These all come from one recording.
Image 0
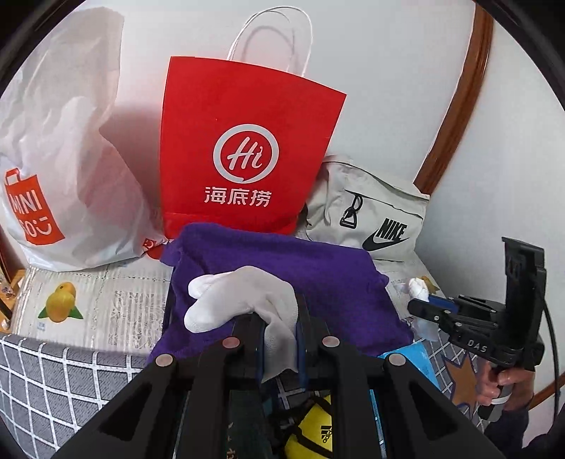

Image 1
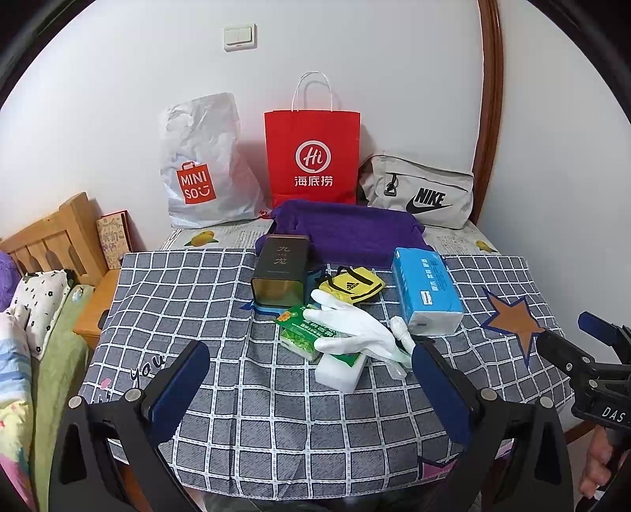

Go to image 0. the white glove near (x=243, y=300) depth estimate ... 101 mm.
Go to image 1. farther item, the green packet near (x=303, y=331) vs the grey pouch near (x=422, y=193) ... The grey pouch.
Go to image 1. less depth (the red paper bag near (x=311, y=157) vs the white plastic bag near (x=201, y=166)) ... The white plastic bag.
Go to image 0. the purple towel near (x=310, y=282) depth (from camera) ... 343 mm.
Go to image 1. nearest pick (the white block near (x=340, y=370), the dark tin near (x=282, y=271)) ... The white block.
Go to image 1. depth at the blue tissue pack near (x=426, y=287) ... 336 mm.
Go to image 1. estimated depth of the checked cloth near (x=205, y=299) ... 390 mm.
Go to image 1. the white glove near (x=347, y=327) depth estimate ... 282 mm.
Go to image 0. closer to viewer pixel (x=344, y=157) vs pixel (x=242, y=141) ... Pixel (x=242, y=141).
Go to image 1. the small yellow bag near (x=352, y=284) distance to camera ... 399 mm.
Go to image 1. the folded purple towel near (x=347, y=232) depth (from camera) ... 556 mm.
